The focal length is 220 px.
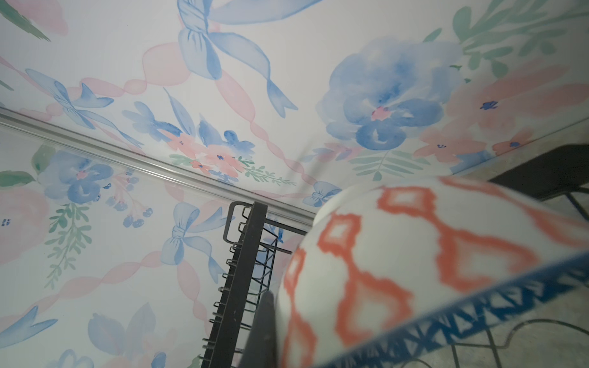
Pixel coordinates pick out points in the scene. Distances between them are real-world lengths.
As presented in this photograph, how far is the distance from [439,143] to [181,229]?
1.789 feet

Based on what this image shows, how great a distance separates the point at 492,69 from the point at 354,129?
0.139m

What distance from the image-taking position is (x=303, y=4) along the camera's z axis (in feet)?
0.613

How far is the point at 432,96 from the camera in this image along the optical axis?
236mm

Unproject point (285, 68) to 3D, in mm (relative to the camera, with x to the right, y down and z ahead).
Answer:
(-12, -123, 244)

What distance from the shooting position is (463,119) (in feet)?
0.829

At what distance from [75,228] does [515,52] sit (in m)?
0.741

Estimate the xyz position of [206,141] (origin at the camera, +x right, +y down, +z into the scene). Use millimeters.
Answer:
(-176, -78, 412)

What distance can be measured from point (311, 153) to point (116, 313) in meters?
0.499

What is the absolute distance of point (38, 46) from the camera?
11.20 inches

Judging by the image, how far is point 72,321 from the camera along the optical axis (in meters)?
0.393

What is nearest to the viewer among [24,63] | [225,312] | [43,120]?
[225,312]

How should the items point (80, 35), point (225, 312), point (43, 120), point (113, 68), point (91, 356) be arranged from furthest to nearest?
point (43, 120), point (91, 356), point (113, 68), point (80, 35), point (225, 312)

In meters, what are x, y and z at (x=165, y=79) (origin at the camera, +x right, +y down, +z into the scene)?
(-0.186, -0.141, 0.294)

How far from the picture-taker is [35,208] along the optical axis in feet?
1.414

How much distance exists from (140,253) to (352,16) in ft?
1.877

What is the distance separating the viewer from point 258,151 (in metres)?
0.404

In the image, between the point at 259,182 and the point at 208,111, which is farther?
the point at 259,182

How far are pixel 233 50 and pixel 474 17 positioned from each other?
8.58 inches

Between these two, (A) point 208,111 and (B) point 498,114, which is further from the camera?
(A) point 208,111

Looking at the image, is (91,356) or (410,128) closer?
(410,128)

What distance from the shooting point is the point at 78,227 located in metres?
0.448

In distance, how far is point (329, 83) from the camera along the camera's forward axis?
0.249m
